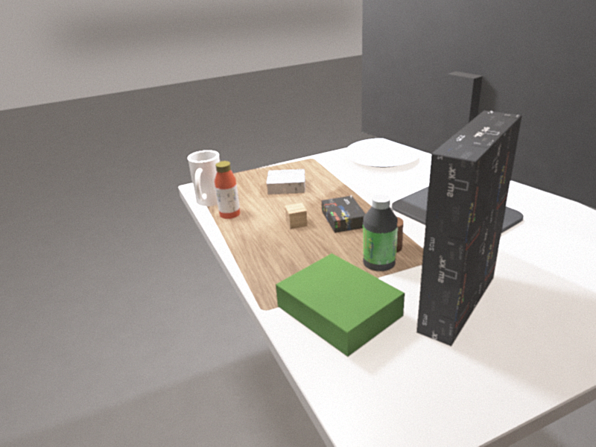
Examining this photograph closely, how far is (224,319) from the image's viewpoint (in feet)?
5.90

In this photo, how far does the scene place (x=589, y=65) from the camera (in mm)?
690

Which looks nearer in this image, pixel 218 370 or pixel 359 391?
pixel 359 391

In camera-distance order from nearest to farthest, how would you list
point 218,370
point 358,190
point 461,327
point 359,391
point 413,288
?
1. point 359,391
2. point 461,327
3. point 413,288
4. point 358,190
5. point 218,370

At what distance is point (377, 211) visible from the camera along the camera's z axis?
0.79 metres

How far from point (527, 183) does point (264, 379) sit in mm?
1034

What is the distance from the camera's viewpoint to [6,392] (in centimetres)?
154.9

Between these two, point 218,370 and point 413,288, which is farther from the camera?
point 218,370

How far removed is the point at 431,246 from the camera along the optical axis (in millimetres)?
611

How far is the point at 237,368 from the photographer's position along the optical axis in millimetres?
1584

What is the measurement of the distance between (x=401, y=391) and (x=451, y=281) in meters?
0.15

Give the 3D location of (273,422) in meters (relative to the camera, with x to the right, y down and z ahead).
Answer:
(-0.070, 0.574, 1.393)

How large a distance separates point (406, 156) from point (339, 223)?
1.336ft

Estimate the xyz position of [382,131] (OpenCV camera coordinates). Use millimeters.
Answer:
(187, -204, 1070)

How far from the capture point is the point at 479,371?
2.044 feet

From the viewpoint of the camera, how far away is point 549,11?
2.326 ft

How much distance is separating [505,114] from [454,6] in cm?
27.8

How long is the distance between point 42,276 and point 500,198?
2.03 meters

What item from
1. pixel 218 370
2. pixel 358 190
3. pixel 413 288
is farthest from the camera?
pixel 218 370

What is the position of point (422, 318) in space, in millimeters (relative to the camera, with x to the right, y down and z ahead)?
(172, 132, 672)

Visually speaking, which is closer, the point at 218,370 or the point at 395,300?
the point at 395,300

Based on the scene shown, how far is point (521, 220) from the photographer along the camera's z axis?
936 millimetres

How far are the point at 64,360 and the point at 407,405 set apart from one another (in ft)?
4.75
